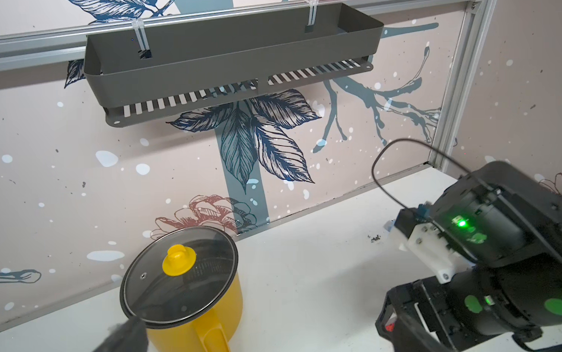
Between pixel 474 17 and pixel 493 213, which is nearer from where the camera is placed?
pixel 493 213

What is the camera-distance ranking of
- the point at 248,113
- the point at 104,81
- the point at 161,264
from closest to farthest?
1. the point at 104,81
2. the point at 161,264
3. the point at 248,113

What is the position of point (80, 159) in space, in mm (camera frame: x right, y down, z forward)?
(-350, -26, 418)

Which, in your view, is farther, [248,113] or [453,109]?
[453,109]

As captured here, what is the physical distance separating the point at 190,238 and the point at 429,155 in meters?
0.760

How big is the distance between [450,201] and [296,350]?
30.5cm

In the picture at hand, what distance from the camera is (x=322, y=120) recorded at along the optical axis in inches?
23.95

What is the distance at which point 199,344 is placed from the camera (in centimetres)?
34.1

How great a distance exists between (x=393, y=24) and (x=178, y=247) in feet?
2.014

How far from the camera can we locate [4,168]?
14.75 inches

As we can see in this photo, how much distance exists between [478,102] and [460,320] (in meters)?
0.623

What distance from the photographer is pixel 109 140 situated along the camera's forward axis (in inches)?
16.83

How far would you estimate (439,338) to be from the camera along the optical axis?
25.8 centimetres

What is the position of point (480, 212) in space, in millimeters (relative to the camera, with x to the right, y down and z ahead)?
(155, 27, 205)

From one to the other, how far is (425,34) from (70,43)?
707 millimetres

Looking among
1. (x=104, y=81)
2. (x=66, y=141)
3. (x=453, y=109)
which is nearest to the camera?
(x=104, y=81)

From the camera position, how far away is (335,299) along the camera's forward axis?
0.448 meters

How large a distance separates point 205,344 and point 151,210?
308 millimetres

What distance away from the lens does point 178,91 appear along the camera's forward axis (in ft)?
0.975

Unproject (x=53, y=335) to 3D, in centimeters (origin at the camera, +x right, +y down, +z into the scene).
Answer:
(-40.8, 26.6, 41.8)

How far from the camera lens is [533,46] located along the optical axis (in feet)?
1.833

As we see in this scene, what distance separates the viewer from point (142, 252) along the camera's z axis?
39.7 cm

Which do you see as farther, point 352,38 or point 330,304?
point 330,304
